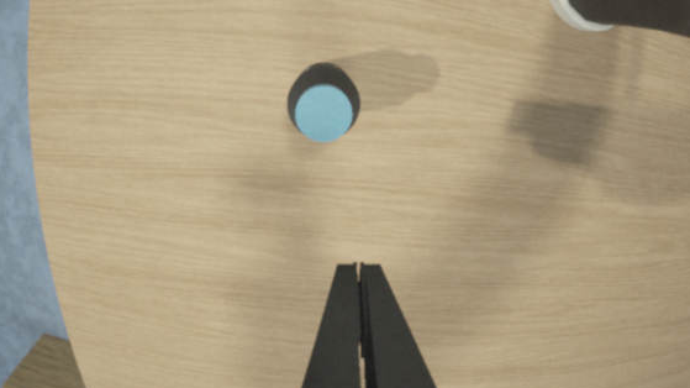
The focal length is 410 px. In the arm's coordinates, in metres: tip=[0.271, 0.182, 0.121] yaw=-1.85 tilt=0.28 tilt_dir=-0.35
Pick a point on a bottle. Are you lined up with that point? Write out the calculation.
Bottle: at (324, 101)
Where the gripper would land: (335, 131)
Offset right in the picture ≈ -0.011 m
Offset up in the picture ≈ 0.042 m
Picture right, in the arm's axes = (cos(yaw), sin(yaw)) = (cos(-1.85), sin(-1.85)) = (-0.276, -0.961)
Picture up, in the arm's axes = (-sin(yaw), cos(yaw)) = (0.961, -0.276)
Move = offset right × picture right + offset up × picture up = -0.011 × (-0.276, -0.961) + 0.042 × (0.961, -0.276) = (0.043, -0.001) m
New position = tip + move = (0.271, 0.182) + (0.043, -0.001) = (0.314, 0.181) m
Length of the move = √(0.043² + (-0.001)²) = 0.043 m
Lined up (within 0.02 m)? 0.043 ≥ 0.02, so no
